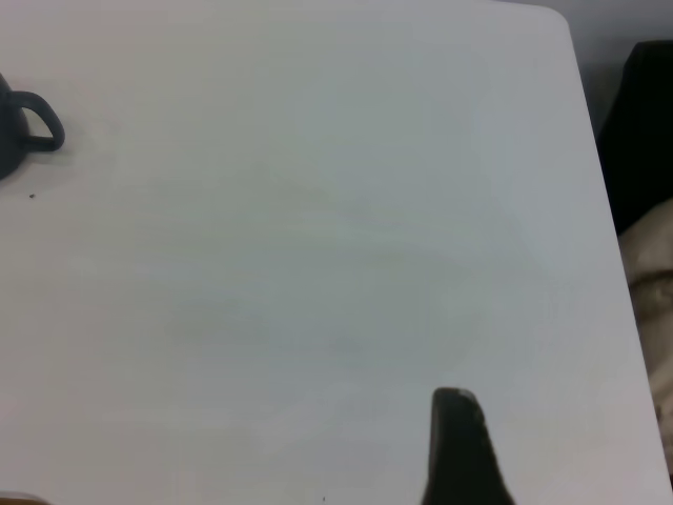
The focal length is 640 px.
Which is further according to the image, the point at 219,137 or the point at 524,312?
the point at 219,137

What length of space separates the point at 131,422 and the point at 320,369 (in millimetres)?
144

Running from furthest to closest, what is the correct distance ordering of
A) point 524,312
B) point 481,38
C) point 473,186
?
point 481,38 > point 473,186 > point 524,312

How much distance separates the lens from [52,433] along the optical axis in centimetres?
46.2

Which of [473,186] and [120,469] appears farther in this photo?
[473,186]

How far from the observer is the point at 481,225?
1.920ft

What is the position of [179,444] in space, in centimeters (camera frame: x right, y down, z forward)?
(-10.9, 13.5, 46.5)

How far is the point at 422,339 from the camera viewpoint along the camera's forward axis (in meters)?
0.523

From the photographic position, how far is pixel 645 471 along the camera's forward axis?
0.485 m

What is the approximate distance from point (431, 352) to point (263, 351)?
5.33 inches

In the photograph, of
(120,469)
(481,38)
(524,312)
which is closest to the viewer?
(120,469)

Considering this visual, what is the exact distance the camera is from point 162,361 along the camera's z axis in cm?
49.5

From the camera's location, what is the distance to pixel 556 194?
61.2cm

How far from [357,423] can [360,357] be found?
0.053m

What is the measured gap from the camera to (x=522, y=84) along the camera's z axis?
682mm

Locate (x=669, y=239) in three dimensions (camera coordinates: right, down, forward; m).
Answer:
(0.350, -0.019, 0.668)

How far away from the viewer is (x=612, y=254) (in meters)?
0.583

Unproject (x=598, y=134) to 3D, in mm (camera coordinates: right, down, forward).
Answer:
(384, -178, 926)

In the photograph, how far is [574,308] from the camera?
55.1 cm

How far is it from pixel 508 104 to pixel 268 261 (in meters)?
0.310

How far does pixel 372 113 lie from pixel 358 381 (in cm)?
28.2

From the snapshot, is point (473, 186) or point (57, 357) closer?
point (57, 357)

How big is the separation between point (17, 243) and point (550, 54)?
57.2 cm
